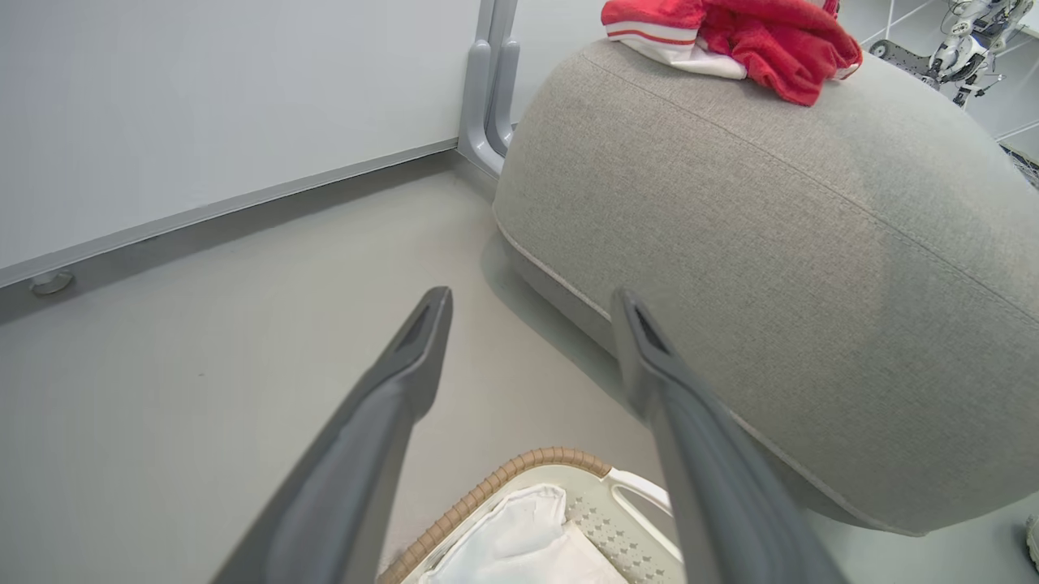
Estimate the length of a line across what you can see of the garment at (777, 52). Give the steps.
Real size: about 17.7 cm
Edges: (640, 52), (860, 52)
Apparent size = 860 - 640 = 220 px
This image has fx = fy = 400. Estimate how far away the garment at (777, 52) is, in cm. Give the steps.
Distance from the camera = focal length * real size / apparent size = 400 * 17.7 / 220 = 32.2 cm
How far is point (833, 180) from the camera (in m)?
0.288
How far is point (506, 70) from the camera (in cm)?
65.8
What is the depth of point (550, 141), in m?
0.392
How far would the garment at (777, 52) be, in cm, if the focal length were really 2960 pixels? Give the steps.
Distance from the camera = focal length * real size / apparent size = 2960 * 17.7 / 220 = 238.1 cm
